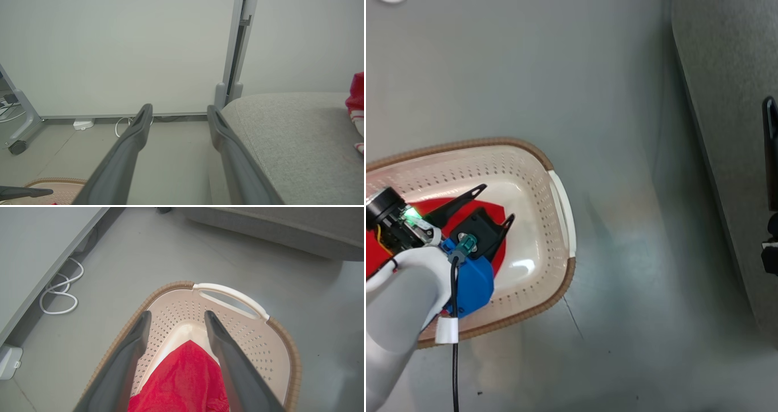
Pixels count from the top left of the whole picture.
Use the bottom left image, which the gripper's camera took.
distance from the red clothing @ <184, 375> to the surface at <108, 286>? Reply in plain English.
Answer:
Taking depth into account, the red clothing @ <184, 375> and the surface at <108, 286> are 357 millimetres apart.
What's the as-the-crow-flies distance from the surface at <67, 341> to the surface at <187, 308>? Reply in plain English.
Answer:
The direct distance between the surface at <67, 341> and the surface at <187, 308> works out to 380 millimetres.
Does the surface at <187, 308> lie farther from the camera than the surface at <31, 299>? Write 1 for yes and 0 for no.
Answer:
0
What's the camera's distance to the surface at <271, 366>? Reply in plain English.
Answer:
The surface at <271, 366> is at a depth of 202 millimetres.
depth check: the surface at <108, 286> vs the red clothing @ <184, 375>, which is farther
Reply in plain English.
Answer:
Of the surface at <108, 286> and the red clothing @ <184, 375>, the one farther from the camera is the surface at <108, 286>.
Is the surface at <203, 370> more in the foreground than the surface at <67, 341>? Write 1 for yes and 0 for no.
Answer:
1
